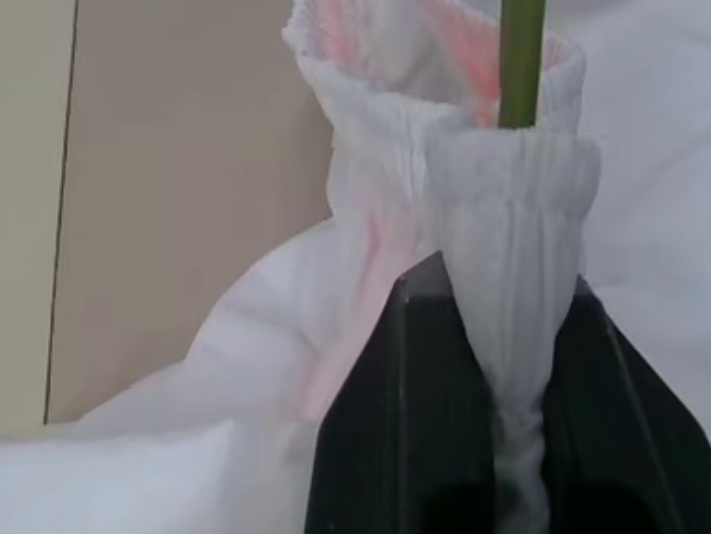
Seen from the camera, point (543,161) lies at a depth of 6.4 centimeters.
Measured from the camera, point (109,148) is 29.3 centimeters away.
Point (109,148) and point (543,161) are 25.8 centimeters apart.
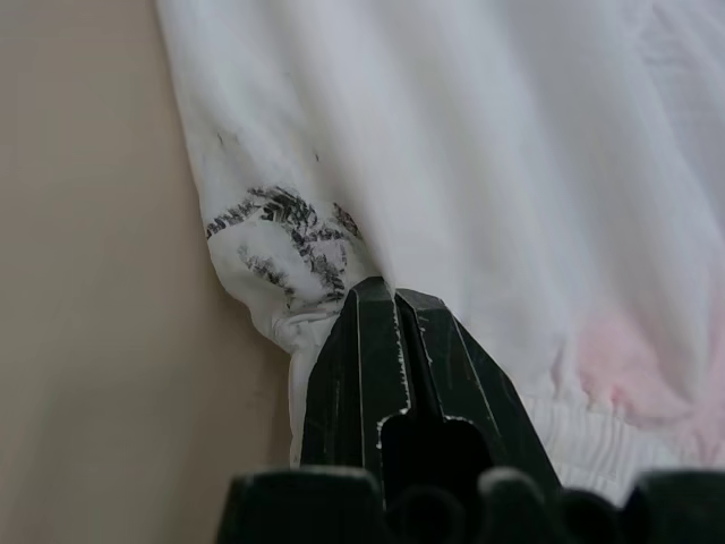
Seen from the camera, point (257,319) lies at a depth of 9.8 centimeters.
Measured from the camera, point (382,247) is 9.7 centimeters away.
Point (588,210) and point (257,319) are 8.9 centimeters apart.
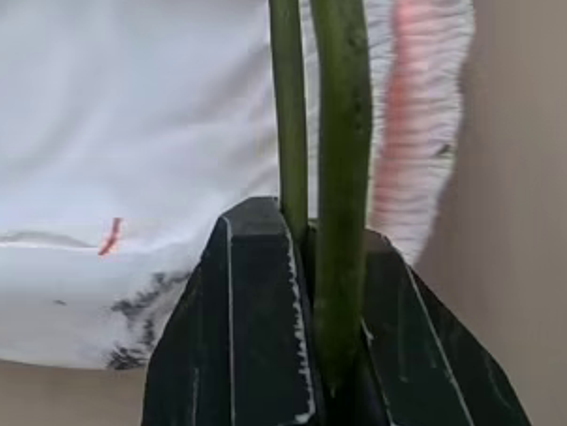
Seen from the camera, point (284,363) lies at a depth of 6.2 centimeters.
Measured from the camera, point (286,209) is 8.2 centimeters away.
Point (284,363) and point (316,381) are 0.3 centimeters apart.
